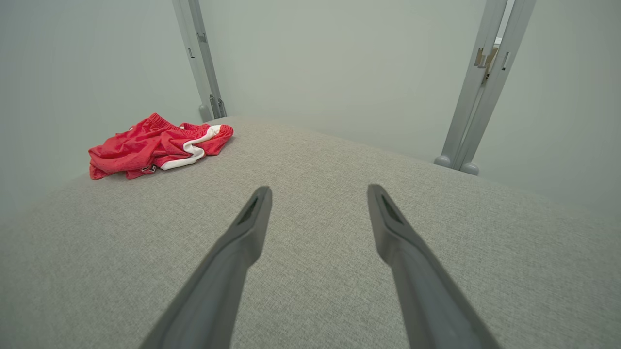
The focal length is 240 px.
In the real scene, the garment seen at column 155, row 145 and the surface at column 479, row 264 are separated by 44.6 cm, point to point.
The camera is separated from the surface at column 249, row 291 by 21.2 cm.
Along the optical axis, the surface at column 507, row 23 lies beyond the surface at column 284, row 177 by 10.1 cm.
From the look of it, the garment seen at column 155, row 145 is 36.8 cm from the camera.
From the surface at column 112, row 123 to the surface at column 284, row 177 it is 77.4 cm.
